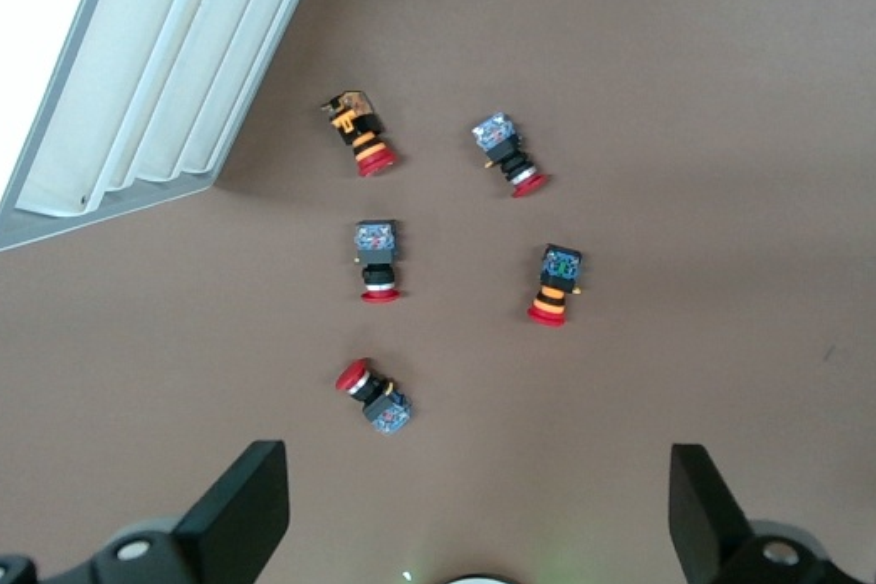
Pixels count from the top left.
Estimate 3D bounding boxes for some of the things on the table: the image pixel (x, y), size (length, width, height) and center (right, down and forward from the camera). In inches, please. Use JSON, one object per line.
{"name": "small toy figure", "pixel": [353, 116], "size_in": [3.0, 1.4, 1.4], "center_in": [-2.7, -5.8, 23.8]}
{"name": "small toy figure", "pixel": [497, 136], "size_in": [3.1, 1.4, 1.2], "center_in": [2.6, -5.0, 23.6]}
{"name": "small toy figure", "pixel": [383, 405], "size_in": [3.1, 1.5, 1.2], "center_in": [-2.4, 4.0, 26.9]}

